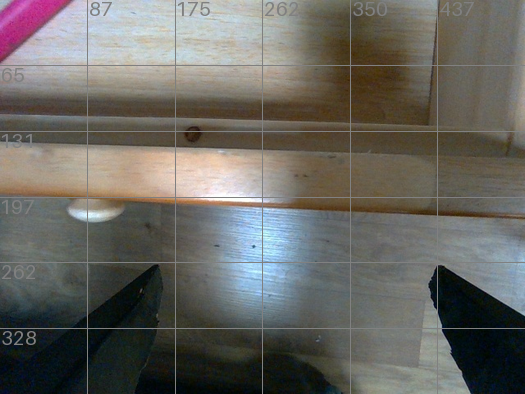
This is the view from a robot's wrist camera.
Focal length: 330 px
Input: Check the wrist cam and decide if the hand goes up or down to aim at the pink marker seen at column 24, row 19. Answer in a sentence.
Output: Nudge it up.
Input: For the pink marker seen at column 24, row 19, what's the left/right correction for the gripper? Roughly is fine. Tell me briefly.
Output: Probably 14 centimeters left.
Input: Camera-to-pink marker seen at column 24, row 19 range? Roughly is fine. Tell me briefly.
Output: Looks like 18 centimeters.
